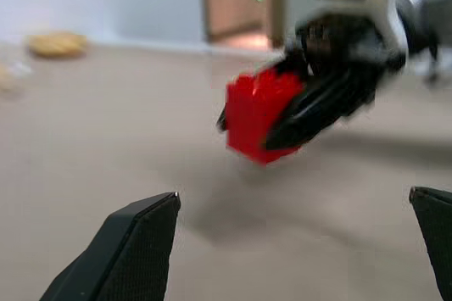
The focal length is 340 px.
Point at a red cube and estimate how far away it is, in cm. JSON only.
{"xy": [258, 98], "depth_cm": 18.3}
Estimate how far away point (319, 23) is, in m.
0.217
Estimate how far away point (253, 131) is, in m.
0.194
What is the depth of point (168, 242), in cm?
9.0
